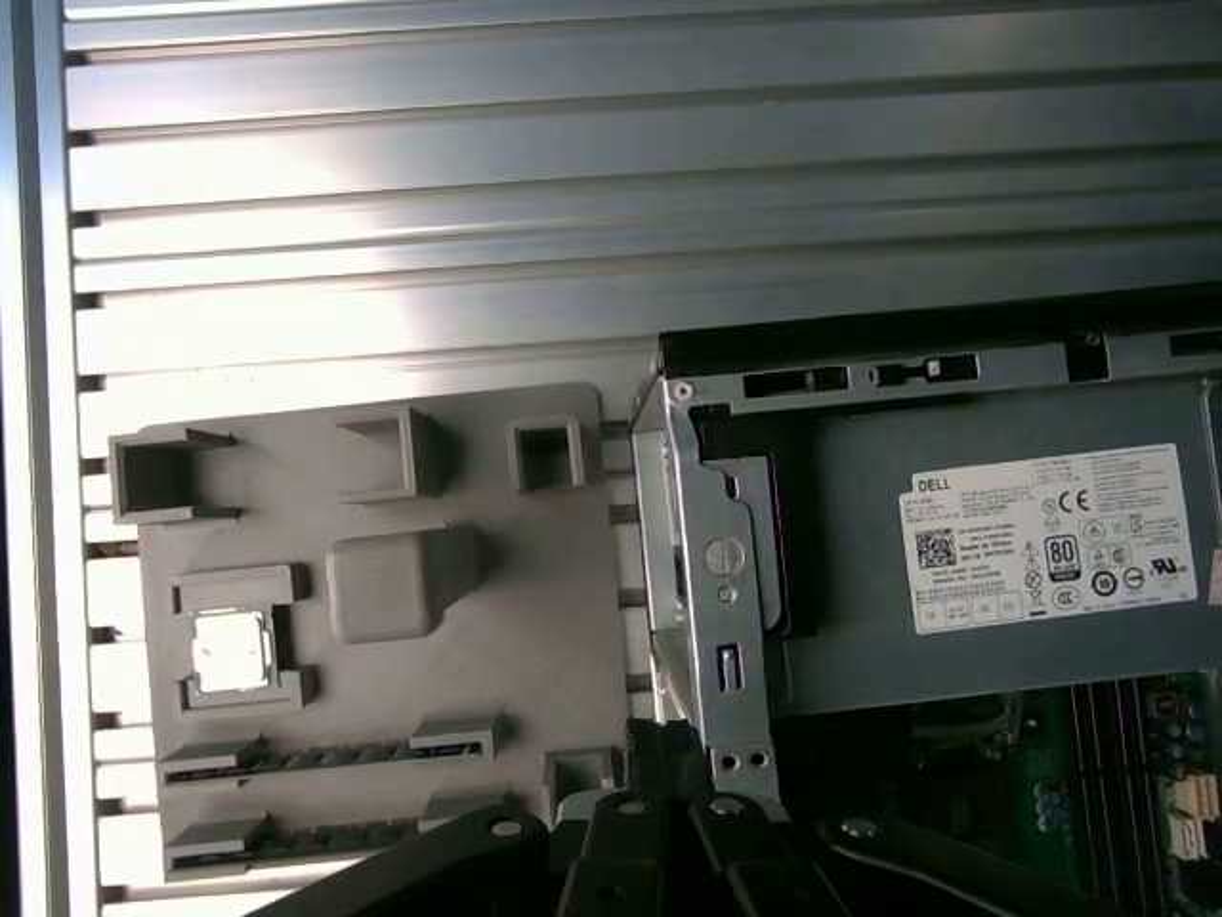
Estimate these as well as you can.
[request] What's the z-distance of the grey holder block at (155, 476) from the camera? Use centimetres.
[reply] 33.0 cm
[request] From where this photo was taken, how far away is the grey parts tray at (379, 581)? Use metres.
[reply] 0.210 m
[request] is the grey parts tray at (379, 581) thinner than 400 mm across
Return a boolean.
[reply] True
